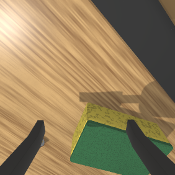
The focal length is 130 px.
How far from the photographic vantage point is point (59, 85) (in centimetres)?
15.7

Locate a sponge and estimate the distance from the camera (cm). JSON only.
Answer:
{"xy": [112, 141], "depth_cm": 14.4}

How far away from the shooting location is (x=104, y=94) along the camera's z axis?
16.4 cm

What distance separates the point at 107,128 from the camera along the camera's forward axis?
0.448 feet

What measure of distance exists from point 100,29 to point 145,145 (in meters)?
0.11

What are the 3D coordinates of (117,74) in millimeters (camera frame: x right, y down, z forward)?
(33, -15, 152)

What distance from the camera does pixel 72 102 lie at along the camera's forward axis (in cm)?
16.8

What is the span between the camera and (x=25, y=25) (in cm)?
12.7

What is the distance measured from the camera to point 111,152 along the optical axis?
152mm

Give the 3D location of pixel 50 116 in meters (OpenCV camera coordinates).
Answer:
(-0.051, 0.039, 0.178)

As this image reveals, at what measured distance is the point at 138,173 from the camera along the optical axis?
169mm

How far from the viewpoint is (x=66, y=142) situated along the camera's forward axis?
200 millimetres
